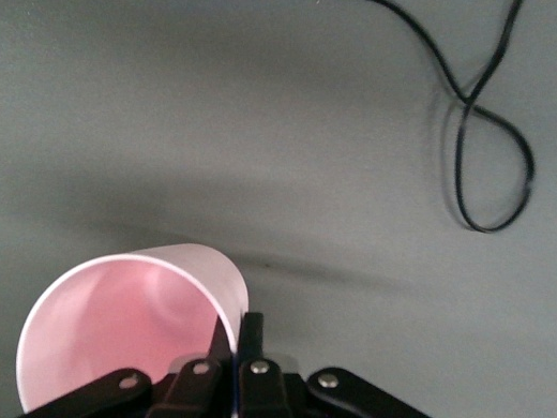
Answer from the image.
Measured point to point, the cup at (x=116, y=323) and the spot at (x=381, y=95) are 0.184 m apart.
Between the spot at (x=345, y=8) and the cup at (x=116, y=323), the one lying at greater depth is the spot at (x=345, y=8).
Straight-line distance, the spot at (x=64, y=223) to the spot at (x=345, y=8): 0.202 m.
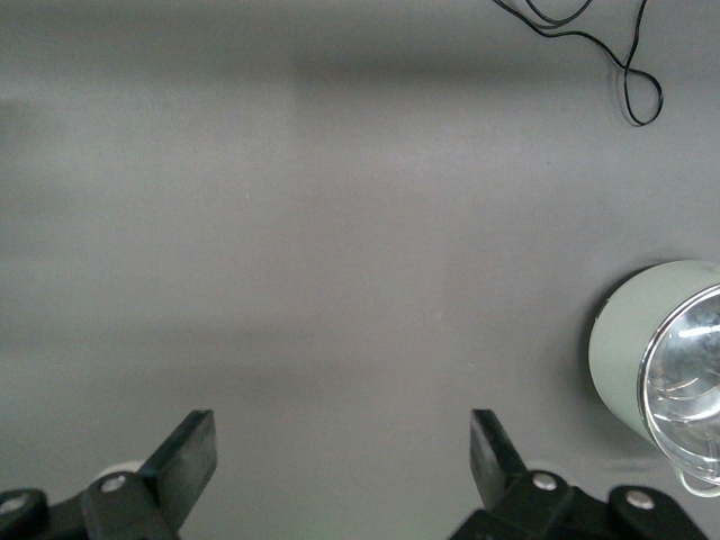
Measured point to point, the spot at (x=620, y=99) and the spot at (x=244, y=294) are 0.564 m apart.
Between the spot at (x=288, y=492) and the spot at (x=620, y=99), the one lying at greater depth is the spot at (x=288, y=492).
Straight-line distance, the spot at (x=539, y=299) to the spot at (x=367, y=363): 0.257 m.
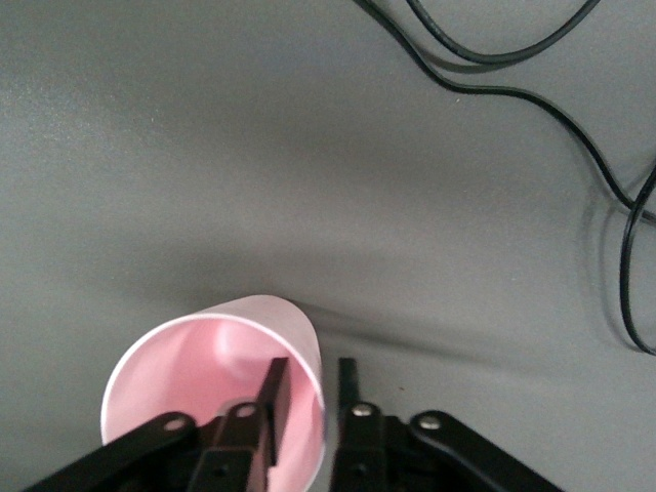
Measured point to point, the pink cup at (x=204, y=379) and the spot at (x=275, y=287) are 0.056 m apart.
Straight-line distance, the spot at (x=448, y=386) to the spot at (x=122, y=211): 0.197 m.
